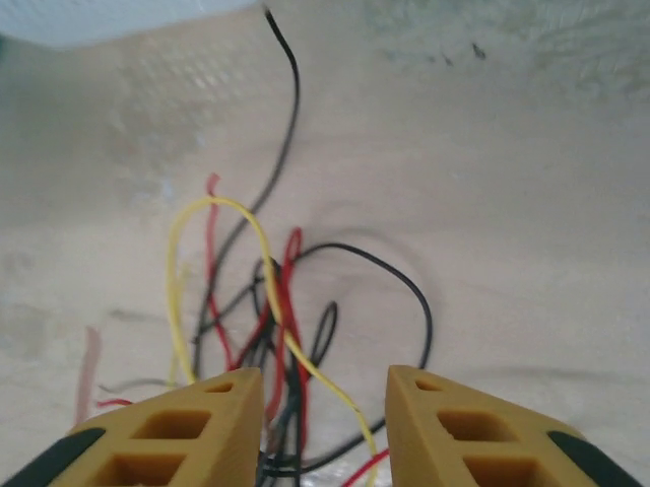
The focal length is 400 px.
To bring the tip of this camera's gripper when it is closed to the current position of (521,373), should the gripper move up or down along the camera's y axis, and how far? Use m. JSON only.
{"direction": "down", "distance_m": 0.033}

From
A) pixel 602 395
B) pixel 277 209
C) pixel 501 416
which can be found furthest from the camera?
pixel 277 209

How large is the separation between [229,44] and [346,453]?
27.3 centimetres

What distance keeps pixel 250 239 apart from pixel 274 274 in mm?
31

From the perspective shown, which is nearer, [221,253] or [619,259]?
[619,259]

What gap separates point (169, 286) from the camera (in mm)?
271

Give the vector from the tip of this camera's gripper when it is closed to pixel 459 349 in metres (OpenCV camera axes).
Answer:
(0.072, 0.023, 0.117)

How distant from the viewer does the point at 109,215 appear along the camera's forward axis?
0.965ft

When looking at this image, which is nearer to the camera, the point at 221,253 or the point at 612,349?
the point at 612,349

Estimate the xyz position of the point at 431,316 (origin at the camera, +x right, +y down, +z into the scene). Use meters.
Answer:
(0.059, 0.041, 0.217)

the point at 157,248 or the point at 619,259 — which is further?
the point at 157,248

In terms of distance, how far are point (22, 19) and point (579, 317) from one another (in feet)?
1.231

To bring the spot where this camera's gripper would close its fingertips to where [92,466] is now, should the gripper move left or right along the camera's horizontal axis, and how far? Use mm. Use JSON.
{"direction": "left", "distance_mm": 33}

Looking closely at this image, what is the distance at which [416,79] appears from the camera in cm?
23.2

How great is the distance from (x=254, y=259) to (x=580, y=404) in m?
0.191

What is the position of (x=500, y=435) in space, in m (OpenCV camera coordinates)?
(0.029, 0.032, 0.066)

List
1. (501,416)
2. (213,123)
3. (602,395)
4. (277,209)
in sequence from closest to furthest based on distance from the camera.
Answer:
(501,416) → (602,395) → (277,209) → (213,123)

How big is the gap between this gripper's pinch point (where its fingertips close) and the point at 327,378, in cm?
14.3

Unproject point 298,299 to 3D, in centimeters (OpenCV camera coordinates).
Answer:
(-1.5, 3.5, 24.1)

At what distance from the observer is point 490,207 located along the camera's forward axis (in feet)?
0.699

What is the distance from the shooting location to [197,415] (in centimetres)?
7.2

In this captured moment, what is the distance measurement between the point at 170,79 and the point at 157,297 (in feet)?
0.516

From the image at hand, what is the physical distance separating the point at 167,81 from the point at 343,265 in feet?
0.621

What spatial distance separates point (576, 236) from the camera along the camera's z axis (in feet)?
0.652

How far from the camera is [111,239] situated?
0.955 feet

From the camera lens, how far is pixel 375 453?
0.214 m

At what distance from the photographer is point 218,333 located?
254 millimetres
